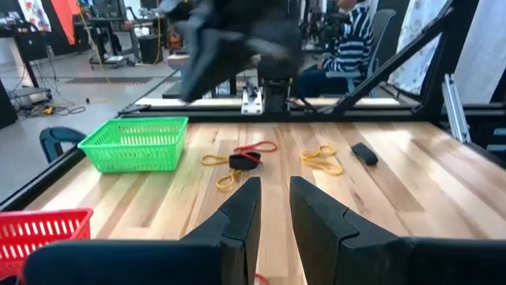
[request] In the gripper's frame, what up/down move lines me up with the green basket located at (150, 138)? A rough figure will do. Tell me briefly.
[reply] You'd move 0.10 m down.
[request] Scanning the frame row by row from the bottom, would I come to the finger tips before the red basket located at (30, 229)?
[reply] No.
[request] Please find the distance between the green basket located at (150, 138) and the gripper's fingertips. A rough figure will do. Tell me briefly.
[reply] 0.44 m.
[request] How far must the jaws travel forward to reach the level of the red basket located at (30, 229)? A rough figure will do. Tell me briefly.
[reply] Approx. 0.11 m.
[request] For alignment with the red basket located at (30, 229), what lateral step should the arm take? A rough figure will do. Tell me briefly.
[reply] Something like 0.24 m to the left.
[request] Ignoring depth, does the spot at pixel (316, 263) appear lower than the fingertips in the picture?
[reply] Yes.
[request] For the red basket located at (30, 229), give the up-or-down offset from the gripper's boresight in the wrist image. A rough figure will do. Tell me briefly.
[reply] That's 0.11 m down, gripper frame.
